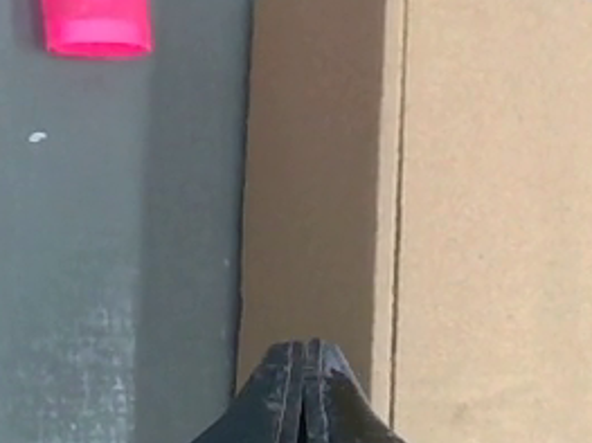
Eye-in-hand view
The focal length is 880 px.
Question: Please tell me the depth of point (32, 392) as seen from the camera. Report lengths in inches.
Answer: Close to 8.1 in.

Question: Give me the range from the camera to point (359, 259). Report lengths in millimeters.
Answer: About 194 mm from the camera.

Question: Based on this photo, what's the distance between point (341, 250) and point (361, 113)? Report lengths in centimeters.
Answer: approx 3.1 cm

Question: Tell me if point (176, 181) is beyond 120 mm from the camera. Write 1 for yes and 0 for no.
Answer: 1

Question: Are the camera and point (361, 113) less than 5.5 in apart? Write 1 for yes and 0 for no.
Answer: 0

